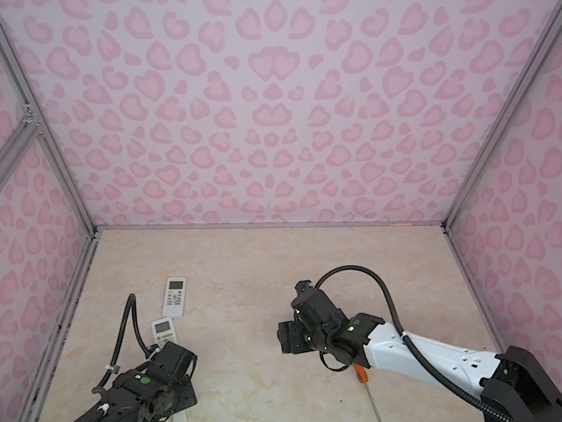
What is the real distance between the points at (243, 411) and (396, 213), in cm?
80.0
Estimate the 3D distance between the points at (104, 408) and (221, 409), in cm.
38.5
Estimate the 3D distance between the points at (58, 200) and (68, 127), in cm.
22.0
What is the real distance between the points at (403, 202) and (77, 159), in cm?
100.0
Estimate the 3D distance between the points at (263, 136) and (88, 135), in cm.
47.0
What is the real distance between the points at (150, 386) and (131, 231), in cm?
71.9
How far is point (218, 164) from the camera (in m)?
1.09
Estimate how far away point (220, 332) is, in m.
0.99
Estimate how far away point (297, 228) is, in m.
1.22
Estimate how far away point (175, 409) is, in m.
0.76
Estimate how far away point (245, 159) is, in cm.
107.9
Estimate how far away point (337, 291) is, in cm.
106.6
